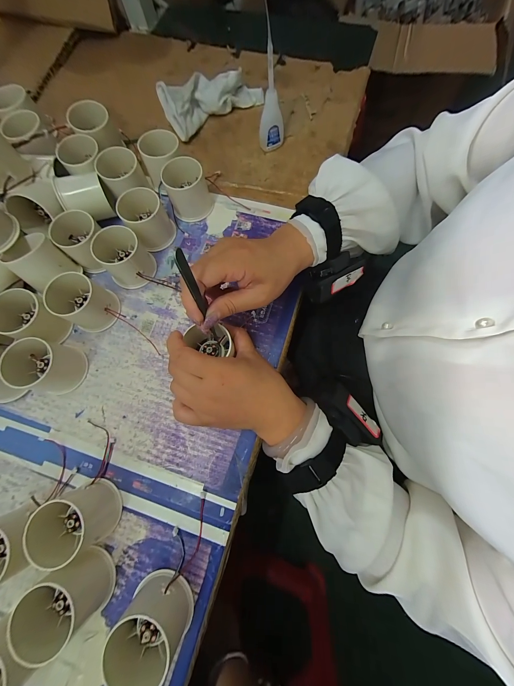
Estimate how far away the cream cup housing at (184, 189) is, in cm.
31.9
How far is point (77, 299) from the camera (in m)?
0.27
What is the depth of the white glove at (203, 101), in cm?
37.1
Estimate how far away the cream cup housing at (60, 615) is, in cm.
20.9
